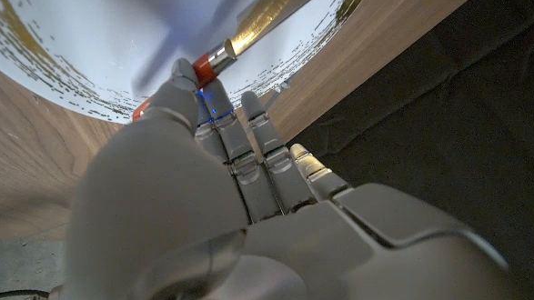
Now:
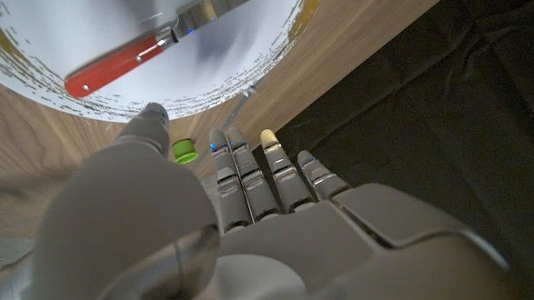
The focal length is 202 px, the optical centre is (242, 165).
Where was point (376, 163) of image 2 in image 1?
[424, 161]
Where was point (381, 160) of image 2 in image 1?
[432, 158]
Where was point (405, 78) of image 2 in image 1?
[465, 61]
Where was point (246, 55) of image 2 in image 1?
[284, 44]
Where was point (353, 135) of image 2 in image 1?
[395, 131]
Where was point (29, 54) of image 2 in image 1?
[54, 52]
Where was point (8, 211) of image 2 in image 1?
[43, 217]
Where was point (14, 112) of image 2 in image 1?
[42, 119]
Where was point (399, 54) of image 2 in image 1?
[458, 32]
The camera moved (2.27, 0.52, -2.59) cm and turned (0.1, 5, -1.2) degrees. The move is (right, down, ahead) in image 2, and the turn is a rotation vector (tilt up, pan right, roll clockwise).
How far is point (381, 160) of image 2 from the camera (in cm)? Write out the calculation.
In image 1: (432, 158)
Lens distortion: small
Corrected for the turn = (432, 158) rotated by (-0.1, -5, 1.2) degrees = (401, 162)
Shift in x = 401 - 381 = 20 px
Pixels from centre = 401 - 242 = 159 px
Depth = (focal length * move right - pixels from centre * move ahead) / shift = (202 * 2.27 - 159 * (-2.59)) / 20 = (458.54 - (-411.81)) / 20 = 870.35 / 20 = 43.5 cm
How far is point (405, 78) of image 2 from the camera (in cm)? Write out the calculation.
In image 1: (465, 61)
Lens distortion: small, but non-square pixels can throw off triangulation
Depth ≈ 36.9 cm
